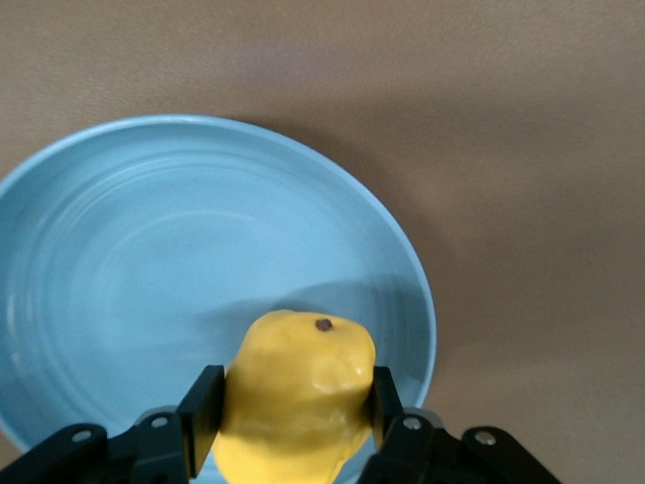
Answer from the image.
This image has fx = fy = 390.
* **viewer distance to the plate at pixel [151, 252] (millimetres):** 169
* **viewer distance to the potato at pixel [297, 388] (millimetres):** 139
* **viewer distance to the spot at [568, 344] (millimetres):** 196
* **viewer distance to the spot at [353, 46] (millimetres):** 149
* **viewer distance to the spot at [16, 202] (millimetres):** 147
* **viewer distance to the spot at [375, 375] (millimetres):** 144
